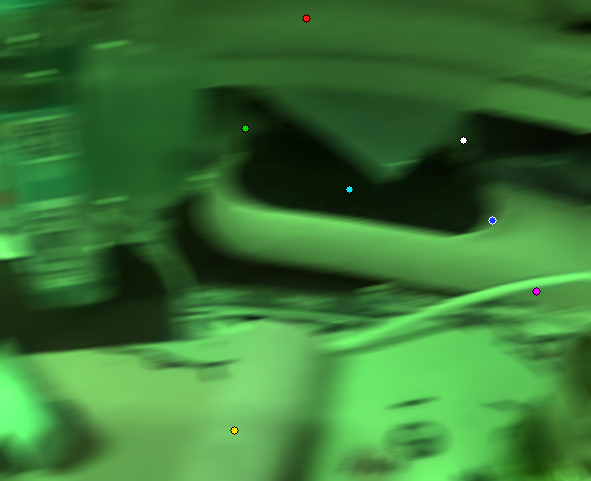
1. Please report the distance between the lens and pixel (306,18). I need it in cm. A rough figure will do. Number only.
21
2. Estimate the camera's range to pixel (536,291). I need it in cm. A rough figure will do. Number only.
17
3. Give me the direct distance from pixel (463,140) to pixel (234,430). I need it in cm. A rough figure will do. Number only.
13
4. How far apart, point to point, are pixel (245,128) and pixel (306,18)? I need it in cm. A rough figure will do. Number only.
5
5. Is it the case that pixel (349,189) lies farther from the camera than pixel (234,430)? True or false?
true
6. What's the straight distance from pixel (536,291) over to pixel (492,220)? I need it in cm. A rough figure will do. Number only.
3
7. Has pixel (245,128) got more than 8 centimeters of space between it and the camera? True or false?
true
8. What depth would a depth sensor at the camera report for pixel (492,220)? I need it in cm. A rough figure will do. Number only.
18
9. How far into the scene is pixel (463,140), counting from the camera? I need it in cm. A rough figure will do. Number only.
20
